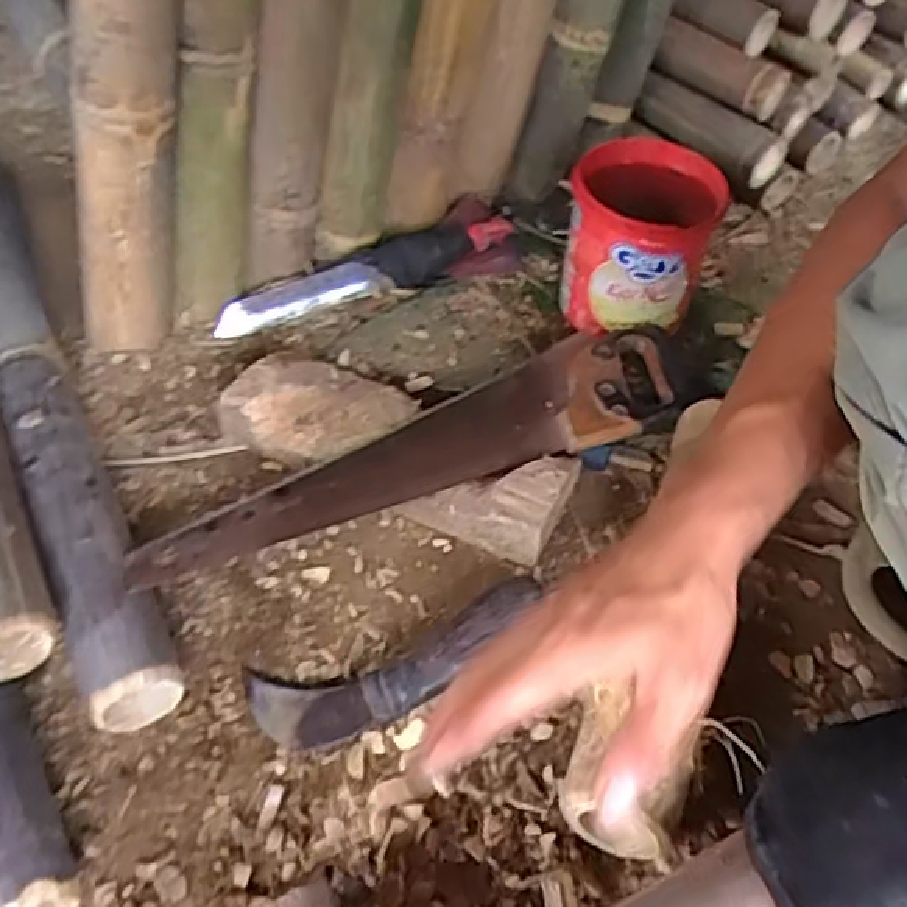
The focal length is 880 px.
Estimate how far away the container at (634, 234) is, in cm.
87.9
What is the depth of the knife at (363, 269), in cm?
90.9
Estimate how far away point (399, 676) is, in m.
0.620
